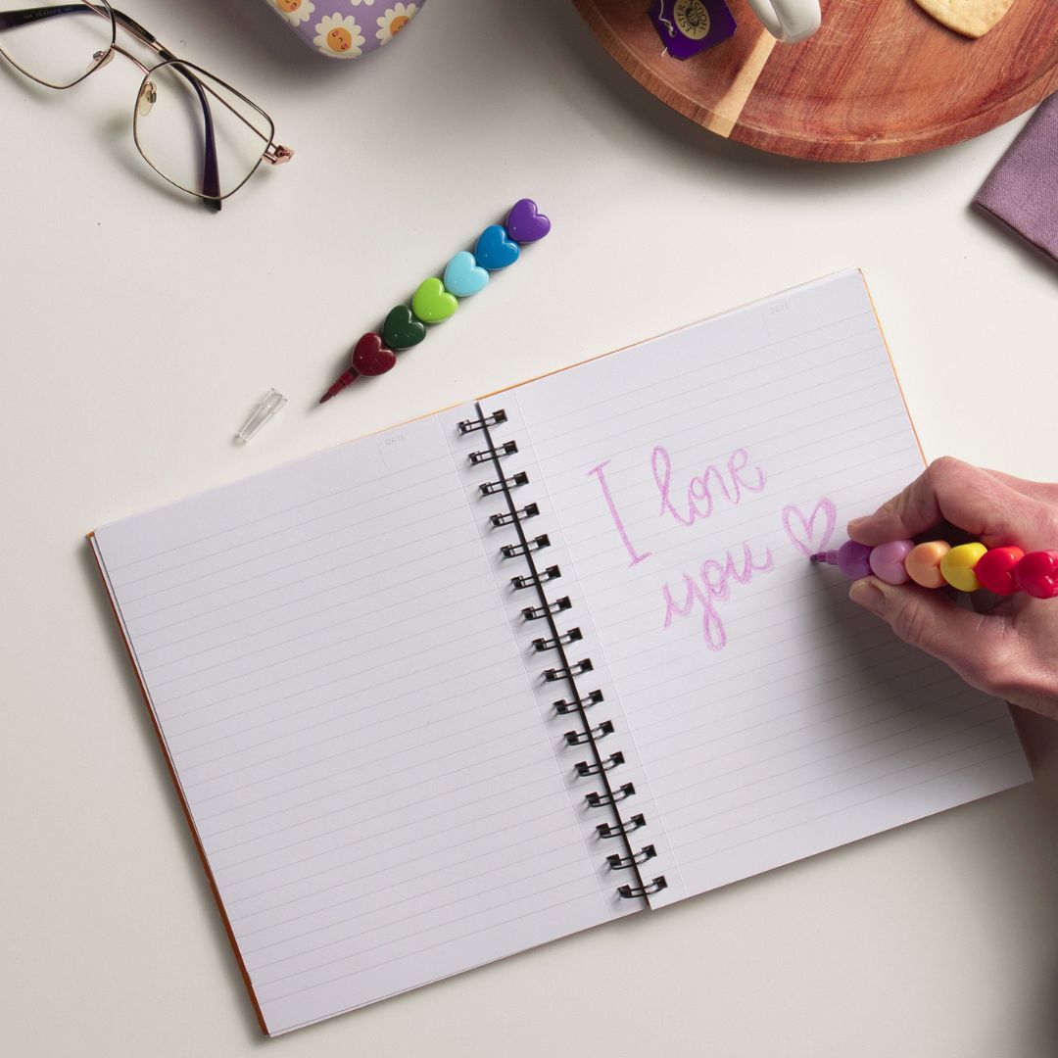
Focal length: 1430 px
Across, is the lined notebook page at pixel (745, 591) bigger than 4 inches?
Yes
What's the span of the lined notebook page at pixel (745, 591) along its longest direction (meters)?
Probably 0.211 meters.
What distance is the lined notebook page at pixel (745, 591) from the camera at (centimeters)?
Maybe 56.9 centimeters.
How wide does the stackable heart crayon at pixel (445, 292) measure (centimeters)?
1.5 centimeters or so.
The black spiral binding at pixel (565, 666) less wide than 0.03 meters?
Yes
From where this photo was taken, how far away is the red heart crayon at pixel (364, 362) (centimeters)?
Looks like 55.9 centimeters.
